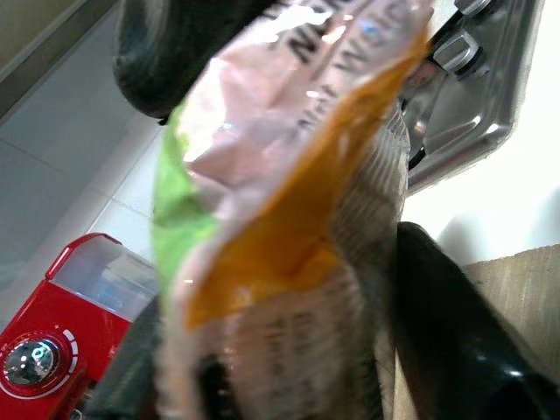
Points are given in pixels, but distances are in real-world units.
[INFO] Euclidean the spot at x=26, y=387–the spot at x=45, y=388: 17 mm.
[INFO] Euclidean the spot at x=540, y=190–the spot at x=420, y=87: 245 mm.
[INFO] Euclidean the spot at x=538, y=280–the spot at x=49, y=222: 681 mm.
